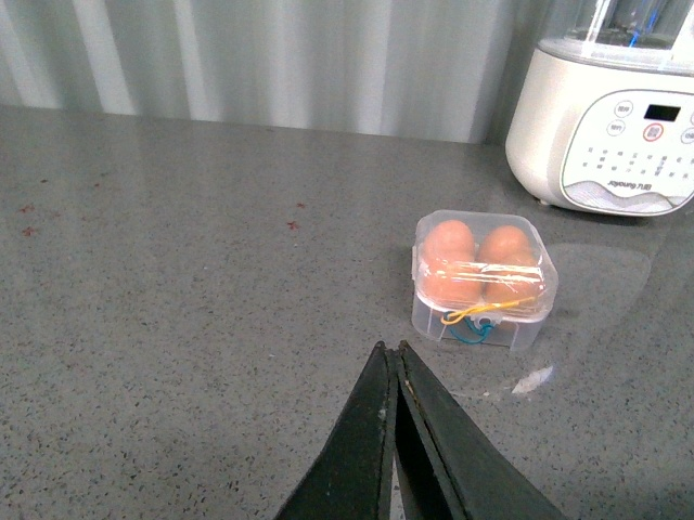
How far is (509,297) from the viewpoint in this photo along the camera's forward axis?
0.298 metres

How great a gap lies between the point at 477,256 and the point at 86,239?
357mm

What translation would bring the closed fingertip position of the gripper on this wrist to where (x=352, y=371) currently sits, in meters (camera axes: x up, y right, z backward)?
(-0.050, -0.004, -0.194)

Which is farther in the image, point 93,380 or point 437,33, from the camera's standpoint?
point 437,33

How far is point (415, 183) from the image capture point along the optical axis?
572mm

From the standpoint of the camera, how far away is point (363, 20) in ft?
2.122

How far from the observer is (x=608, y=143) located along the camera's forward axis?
44.7 cm

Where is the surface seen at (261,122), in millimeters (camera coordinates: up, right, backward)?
(245, -144, -737)

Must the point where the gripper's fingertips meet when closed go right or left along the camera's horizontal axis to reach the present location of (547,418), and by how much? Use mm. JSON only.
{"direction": "right", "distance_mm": 119}

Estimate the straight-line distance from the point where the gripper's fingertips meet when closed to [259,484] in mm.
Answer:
167

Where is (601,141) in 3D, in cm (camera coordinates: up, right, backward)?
(13.1, 26.6, -44.7)

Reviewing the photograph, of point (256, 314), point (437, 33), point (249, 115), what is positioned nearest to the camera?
point (256, 314)

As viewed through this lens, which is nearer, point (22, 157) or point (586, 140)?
point (586, 140)

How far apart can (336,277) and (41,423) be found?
0.230 m

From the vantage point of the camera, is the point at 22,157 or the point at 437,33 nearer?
the point at 22,157

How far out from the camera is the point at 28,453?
0.235 m

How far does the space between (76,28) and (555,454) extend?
0.838m

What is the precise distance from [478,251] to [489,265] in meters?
0.027

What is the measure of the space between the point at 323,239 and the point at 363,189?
13.7cm

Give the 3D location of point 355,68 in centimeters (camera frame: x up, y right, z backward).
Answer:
(31.4, 1.4, -68.4)

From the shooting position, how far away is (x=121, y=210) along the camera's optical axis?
46.1 centimetres

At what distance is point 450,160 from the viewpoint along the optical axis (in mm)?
655

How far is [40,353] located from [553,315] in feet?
1.272

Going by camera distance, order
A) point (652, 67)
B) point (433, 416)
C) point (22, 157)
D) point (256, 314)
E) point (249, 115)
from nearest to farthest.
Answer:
point (433, 416) → point (256, 314) → point (652, 67) → point (22, 157) → point (249, 115)

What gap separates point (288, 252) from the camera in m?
0.411

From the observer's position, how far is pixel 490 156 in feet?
2.249

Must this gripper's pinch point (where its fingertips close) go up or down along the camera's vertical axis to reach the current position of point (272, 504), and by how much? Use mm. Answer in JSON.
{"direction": "down", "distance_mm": 100}
